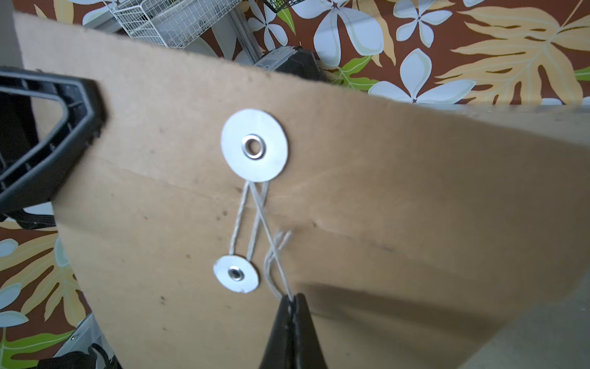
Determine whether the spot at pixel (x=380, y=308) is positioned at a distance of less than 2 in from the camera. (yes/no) No
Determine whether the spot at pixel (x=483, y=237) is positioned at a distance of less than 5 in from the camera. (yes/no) Yes
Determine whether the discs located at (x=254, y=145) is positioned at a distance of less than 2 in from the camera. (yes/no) No
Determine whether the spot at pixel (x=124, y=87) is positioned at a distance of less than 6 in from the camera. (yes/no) Yes
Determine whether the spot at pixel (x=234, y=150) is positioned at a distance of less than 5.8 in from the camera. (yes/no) Yes
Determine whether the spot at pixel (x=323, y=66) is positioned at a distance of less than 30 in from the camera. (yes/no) Yes
